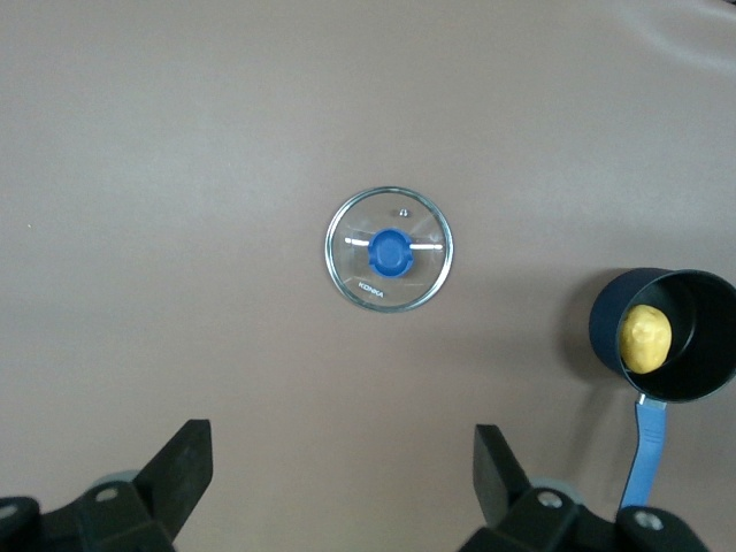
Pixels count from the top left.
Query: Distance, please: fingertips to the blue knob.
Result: 16.0 inches.
